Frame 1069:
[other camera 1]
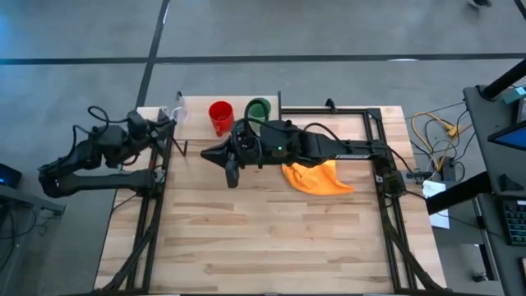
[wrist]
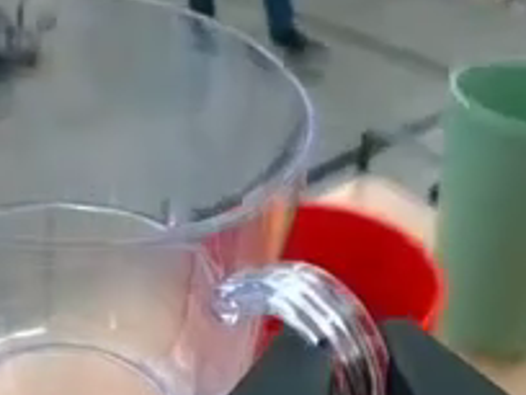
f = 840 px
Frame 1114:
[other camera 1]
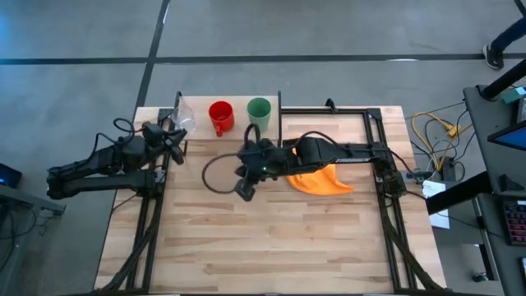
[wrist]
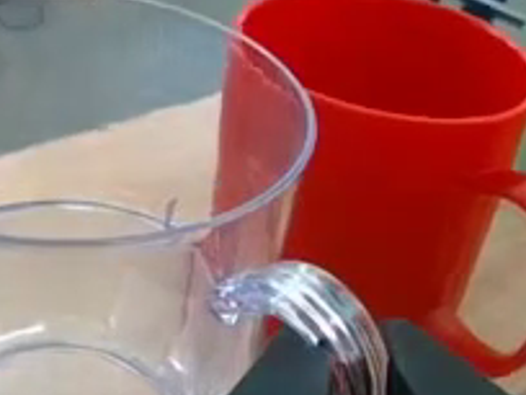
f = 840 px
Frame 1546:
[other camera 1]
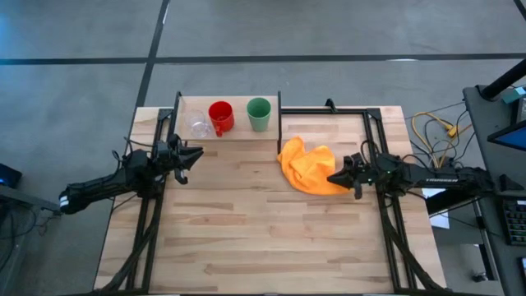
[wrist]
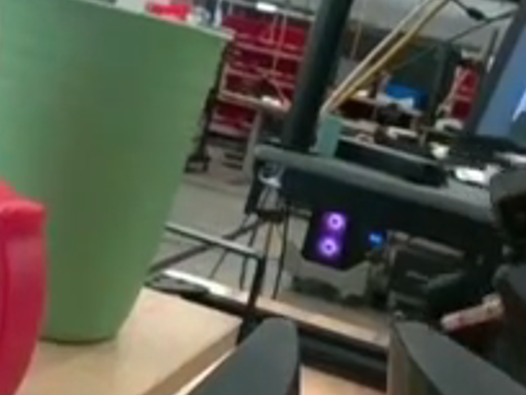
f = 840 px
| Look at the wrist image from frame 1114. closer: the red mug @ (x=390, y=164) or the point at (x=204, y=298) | the point at (x=204, y=298) |
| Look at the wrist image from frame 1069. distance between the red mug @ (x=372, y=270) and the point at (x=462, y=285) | 8 centimeters |
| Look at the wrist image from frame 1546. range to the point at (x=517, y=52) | 108 centimeters |
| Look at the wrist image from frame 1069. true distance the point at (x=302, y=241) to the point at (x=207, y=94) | 17 centimeters |
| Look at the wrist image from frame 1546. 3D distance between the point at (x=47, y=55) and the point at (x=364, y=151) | 112 centimeters |
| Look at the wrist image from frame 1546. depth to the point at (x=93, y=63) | 28 centimeters |
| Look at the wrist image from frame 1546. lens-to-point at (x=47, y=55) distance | 28 centimeters |
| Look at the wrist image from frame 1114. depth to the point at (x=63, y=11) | 15 centimeters |
